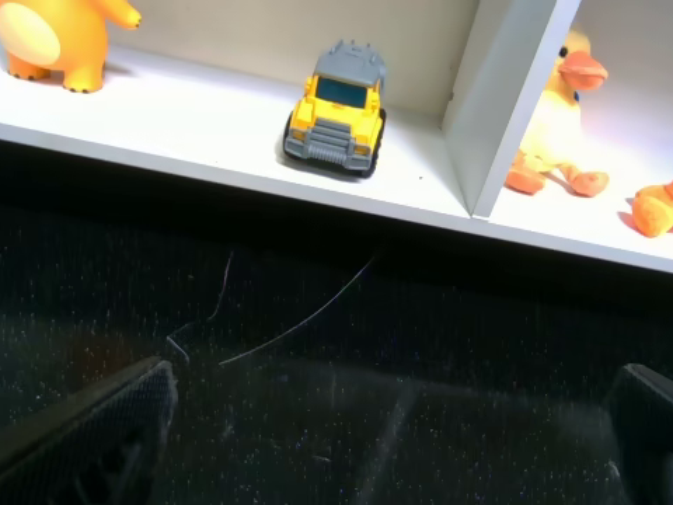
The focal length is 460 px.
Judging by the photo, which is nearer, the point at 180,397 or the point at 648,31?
the point at 180,397

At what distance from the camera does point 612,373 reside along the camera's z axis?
334 mm

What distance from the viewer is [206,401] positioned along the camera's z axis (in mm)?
258

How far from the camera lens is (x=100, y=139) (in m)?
0.287

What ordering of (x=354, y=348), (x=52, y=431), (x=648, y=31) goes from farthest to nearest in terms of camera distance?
1. (x=648, y=31)
2. (x=354, y=348)
3. (x=52, y=431)

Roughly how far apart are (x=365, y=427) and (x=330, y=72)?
0.212 metres

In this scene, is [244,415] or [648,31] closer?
[244,415]

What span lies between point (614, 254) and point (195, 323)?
288mm

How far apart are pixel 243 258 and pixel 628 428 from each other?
0.313 meters

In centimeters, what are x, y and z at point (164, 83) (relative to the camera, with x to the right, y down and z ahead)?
(-14.1, -13.9, 38.3)

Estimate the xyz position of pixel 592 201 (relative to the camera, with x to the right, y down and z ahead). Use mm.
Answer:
(205, -41, 350)

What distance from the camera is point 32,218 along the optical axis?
35.9 cm

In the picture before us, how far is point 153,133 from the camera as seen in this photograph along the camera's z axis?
0.306m

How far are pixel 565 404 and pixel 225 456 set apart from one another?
0.737 ft

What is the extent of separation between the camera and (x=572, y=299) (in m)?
0.401

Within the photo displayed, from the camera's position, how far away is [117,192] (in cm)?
40.7

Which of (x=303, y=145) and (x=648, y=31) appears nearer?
(x=303, y=145)

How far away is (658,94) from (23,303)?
0.514 metres

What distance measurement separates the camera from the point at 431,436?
26.4 cm

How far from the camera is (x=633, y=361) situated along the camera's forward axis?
0.352 meters

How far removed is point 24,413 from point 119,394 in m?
0.191

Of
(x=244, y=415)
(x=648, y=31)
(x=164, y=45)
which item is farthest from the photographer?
(x=164, y=45)

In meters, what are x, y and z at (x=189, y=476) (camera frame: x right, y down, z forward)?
(-0.071, 0.108, 0.223)
